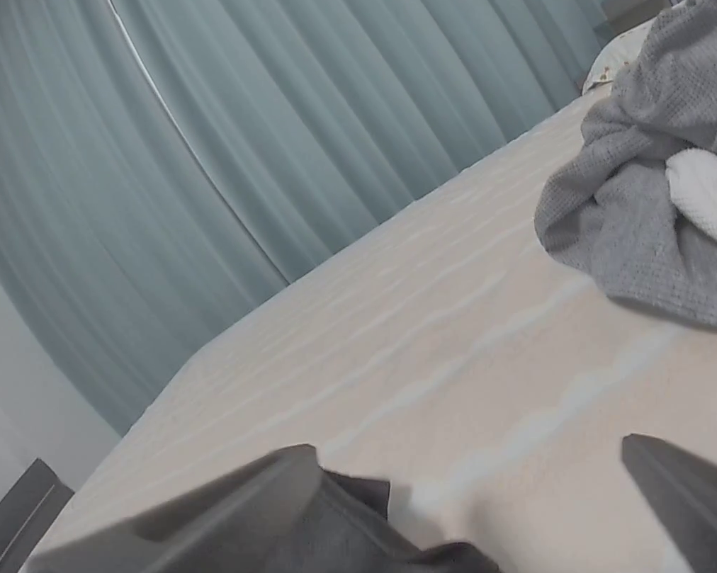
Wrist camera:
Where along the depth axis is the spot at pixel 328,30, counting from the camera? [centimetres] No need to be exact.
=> 112 cm, roughly.
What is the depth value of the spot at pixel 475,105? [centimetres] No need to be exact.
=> The spot at pixel 475,105 sits about 113 cm away.
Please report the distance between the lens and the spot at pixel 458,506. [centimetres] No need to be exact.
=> The depth is 12 cm.
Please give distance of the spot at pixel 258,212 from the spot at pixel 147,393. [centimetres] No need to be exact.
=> Roughly 122 cm in a straight line.
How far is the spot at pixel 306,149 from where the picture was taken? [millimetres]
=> Estimated at 1291 mm.
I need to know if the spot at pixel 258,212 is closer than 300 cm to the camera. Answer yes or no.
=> yes
